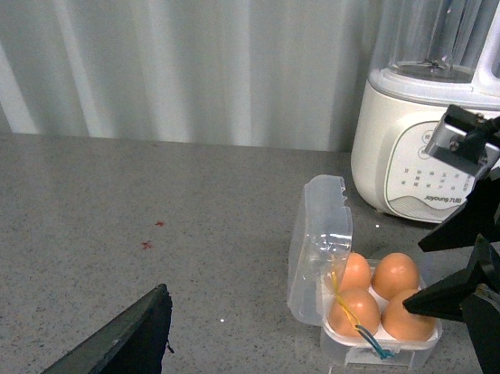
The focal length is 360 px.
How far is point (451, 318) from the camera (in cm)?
25.3
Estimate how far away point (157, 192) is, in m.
0.544
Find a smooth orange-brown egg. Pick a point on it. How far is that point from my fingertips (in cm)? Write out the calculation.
Where the fingertips would meet: pixel (317, 298), depth ≈ 10.2 cm
Smooth orange-brown egg: pixel (397, 275), depth ≈ 31.7 cm
Forward = object depth − fingertip depth = 31.7 − 10.2 = 21.5 cm
Right of the fingertips ≈ 9.0 cm
Down from the fingertips ≈ 2.5 cm
Straight-line distance = √(forward² + right² + down²) = √(21.5² + 9.0² + 2.5²) = 23.4 cm
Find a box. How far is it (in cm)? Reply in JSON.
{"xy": [320, 246], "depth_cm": 24.2}
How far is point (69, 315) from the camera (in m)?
0.331
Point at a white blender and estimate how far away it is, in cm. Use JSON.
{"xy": [443, 50], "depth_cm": 49.1}
